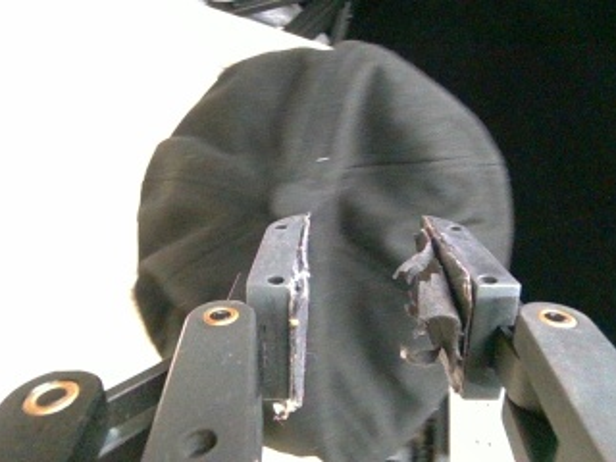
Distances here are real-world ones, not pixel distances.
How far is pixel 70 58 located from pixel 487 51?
1207 millimetres

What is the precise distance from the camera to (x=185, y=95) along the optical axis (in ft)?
1.546

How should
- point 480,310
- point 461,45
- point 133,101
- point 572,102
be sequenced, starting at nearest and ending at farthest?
1. point 480,310
2. point 133,101
3. point 572,102
4. point 461,45

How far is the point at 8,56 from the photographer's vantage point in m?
0.367

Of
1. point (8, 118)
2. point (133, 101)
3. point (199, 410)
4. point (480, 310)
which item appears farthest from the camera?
point (133, 101)

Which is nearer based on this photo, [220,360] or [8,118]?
[220,360]

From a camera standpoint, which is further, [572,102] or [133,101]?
[572,102]

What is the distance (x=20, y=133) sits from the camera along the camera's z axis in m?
0.357

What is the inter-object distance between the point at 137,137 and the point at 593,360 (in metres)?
0.434

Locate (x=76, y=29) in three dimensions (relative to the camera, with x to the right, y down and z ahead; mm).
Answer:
(-221, -193, 409)

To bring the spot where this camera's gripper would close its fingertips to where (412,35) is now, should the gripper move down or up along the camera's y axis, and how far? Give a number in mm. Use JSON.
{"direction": "up", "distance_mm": 679}

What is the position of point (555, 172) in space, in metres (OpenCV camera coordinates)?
(0.699, -0.166, 1.140)

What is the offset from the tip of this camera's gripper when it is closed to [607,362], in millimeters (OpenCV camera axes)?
(28, 12, -55)

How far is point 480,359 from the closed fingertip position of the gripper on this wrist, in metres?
0.043

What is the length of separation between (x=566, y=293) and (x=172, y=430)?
1.343 meters

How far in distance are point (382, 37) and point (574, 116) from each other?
2.384ft

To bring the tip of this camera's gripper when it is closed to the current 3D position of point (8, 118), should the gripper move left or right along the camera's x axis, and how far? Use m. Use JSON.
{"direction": "left", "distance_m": 0.262}

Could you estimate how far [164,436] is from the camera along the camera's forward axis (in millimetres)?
51

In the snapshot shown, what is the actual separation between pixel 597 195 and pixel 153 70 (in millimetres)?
1128

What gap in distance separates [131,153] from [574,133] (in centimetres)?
114.4

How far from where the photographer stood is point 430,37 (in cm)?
136.8

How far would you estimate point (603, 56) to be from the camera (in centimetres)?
103.4

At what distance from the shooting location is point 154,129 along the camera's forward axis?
43.5 centimetres

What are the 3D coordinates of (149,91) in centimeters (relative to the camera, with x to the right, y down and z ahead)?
(-16.5, -14.6, 44.3)

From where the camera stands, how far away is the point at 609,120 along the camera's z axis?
1.037 m

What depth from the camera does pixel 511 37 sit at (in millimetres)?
1192
